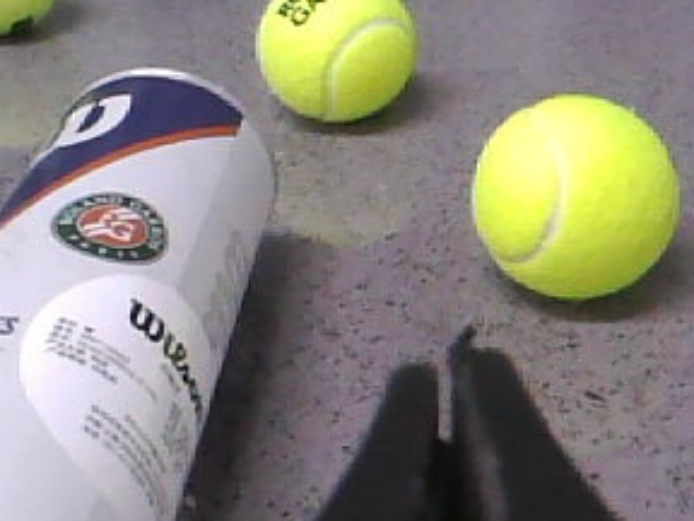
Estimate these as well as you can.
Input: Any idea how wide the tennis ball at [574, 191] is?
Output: roughly 0.063 meters
